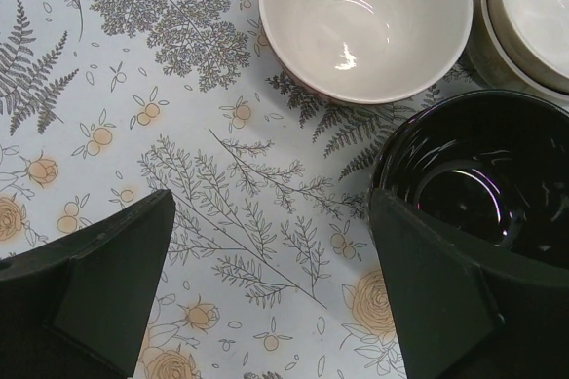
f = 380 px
(1) Work out how far left or right the tan bowl near [499, 71] is from the claw. In inches, please. A rough figure will do. Return JSON. Positive means left.
Solution: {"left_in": -5}
(2) Work out how far left or right the dark bowl near [490, 162] is from the claw. In inches, please. A rough figure will do. Return JSON. Count left as positive.
Solution: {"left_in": -5}
(3) how far forward must the claw go to be level with the dark bowl near [490, 162]
In inches, please. A rough figure will do. Return JSON.
Solution: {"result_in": 2}
